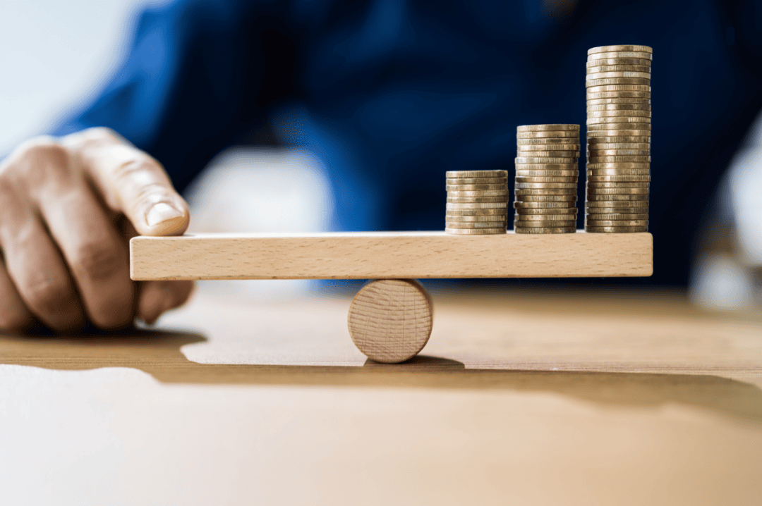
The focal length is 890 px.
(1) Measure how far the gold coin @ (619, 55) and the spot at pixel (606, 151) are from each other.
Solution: They're about 3.6 cm apart.
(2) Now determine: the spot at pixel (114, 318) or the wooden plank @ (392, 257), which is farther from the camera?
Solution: The spot at pixel (114, 318) is farther.
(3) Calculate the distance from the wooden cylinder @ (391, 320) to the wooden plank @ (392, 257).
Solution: Approximately 2.3 cm.
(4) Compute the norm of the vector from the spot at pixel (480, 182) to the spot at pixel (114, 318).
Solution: They're about 16.9 cm apart.
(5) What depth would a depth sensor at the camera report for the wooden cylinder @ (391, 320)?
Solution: Somewhere near 32.9 cm.
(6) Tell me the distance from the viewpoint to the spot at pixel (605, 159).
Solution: About 33.5 cm.
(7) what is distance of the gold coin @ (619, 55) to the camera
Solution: About 33.2 cm.
